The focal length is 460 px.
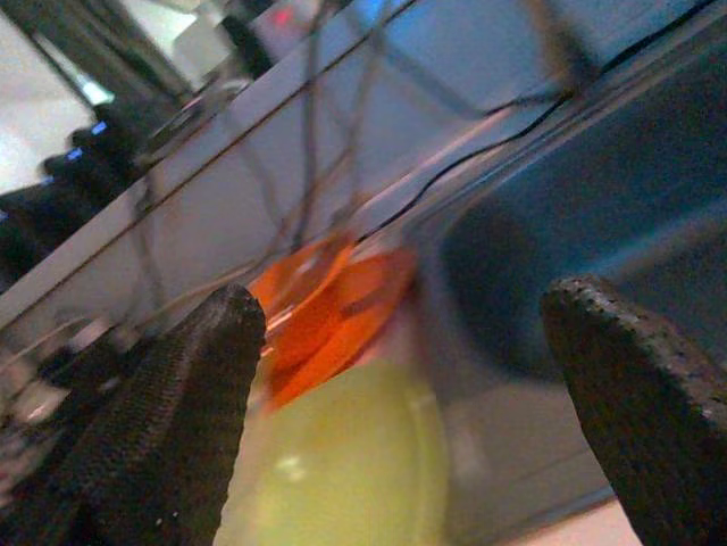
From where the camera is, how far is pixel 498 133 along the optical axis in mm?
555

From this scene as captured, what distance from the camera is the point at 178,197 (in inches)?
23.50

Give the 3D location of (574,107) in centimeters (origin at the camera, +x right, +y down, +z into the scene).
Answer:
(23.7, -19.1, 51.3)

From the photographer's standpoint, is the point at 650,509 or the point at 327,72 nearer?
the point at 650,509

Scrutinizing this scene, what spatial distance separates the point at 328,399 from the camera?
0.317 meters

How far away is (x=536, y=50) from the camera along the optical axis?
520 millimetres

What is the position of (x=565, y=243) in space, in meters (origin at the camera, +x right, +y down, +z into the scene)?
(0.224, -0.035, 0.510)

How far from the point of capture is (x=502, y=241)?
0.498m

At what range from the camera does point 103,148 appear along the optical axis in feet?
2.092

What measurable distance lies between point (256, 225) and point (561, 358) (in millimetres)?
552

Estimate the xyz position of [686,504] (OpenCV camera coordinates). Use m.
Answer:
(0.043, 0.030, 0.060)

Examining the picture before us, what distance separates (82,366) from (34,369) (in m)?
0.082

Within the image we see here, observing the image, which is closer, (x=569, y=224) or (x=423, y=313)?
(x=423, y=313)

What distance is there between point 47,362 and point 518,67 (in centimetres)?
72.6

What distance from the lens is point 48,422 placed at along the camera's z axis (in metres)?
0.582

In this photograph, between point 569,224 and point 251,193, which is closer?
point 569,224

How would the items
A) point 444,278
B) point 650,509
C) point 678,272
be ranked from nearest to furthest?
point 650,509
point 444,278
point 678,272

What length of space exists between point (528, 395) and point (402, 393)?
0.070 m

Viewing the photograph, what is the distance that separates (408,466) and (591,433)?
153mm

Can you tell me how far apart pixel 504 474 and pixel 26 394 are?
63.8cm

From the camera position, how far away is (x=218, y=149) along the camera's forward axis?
1.853ft

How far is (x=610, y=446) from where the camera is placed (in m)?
0.078

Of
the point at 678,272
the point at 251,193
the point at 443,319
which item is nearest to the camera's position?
the point at 443,319
